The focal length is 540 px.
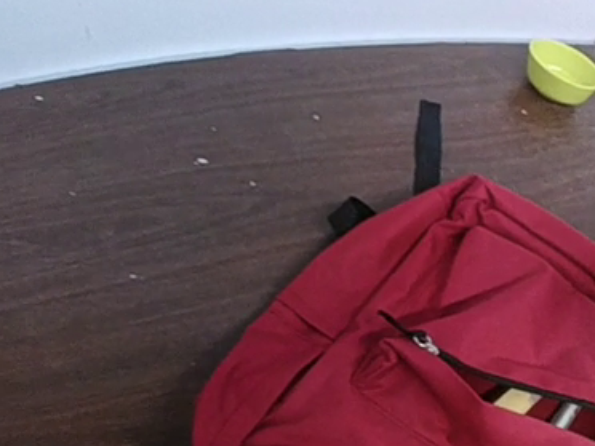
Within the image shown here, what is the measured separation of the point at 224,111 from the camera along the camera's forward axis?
0.559 meters

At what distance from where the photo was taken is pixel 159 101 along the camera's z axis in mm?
558

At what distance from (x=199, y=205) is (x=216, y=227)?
30 millimetres

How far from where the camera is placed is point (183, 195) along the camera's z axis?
1.571ft

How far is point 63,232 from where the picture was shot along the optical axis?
435 mm

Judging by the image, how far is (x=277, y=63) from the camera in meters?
0.630

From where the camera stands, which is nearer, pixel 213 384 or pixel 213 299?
pixel 213 384

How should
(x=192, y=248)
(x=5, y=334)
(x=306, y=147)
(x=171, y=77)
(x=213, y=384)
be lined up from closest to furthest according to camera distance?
(x=213, y=384)
(x=5, y=334)
(x=192, y=248)
(x=306, y=147)
(x=171, y=77)

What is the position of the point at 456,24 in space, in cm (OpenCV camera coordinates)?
(23.4, -29.5, 73.9)

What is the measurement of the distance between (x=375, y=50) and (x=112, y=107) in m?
0.346

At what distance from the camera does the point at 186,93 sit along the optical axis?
57.1cm

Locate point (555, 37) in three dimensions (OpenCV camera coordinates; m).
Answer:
(0.446, -0.324, 0.824)

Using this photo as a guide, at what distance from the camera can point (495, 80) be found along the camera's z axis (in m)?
0.678

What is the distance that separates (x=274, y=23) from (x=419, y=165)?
26.8 centimetres

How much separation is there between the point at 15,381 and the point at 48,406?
0.034m

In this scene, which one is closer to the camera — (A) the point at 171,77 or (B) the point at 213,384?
(B) the point at 213,384

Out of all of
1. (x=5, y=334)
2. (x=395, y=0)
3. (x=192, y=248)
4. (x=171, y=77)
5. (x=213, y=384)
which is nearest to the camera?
(x=213, y=384)

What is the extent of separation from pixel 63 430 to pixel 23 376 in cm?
5.3

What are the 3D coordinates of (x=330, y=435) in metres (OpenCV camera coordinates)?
(0.020, 0.133, 0.319)

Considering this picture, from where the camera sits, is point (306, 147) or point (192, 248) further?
point (306, 147)

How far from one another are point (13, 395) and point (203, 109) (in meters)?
0.345

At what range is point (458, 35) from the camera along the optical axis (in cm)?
75.7

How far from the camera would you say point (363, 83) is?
626 mm
